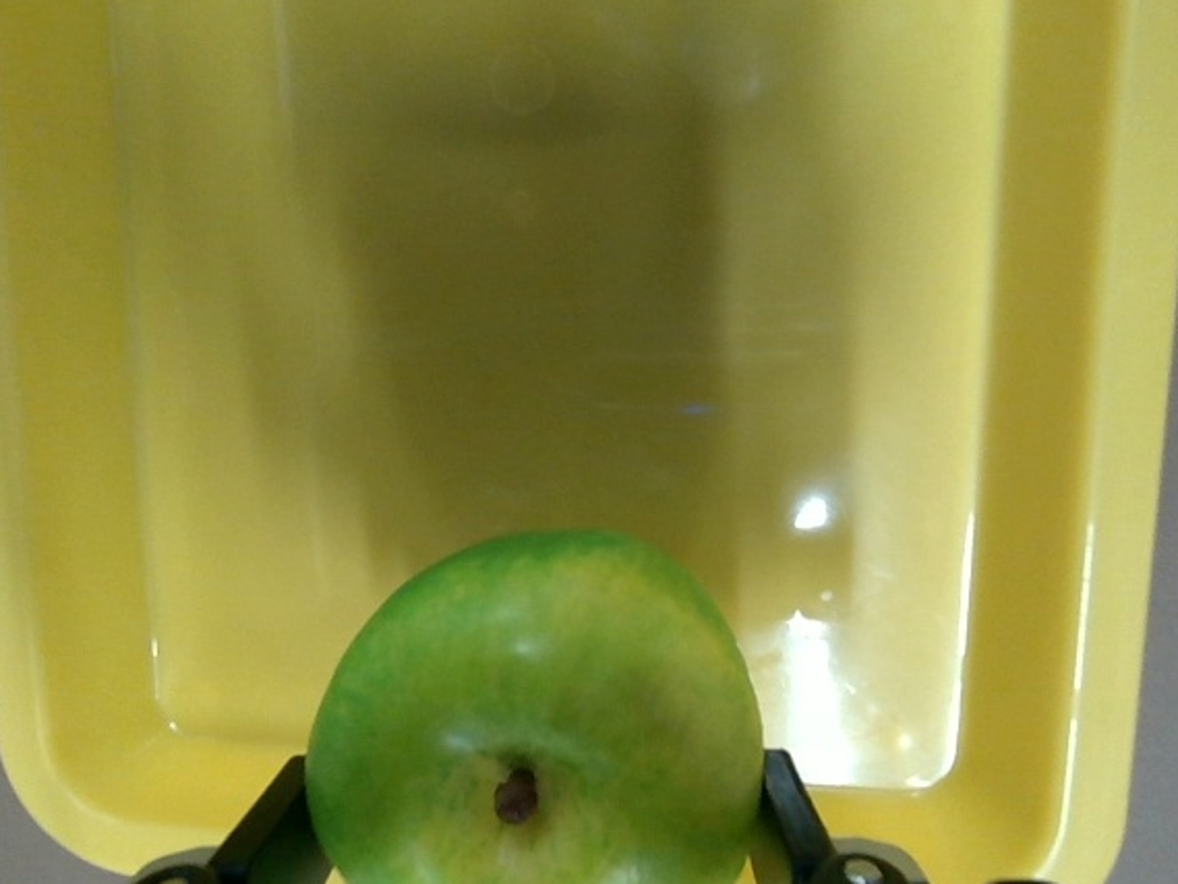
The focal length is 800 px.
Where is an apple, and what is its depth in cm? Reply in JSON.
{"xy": [535, 748], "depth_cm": 11.7}
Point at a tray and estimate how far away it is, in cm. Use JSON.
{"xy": [350, 282], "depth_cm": 19.6}
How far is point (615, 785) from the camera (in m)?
0.115
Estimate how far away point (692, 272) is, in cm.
18.4
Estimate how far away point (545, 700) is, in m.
0.116
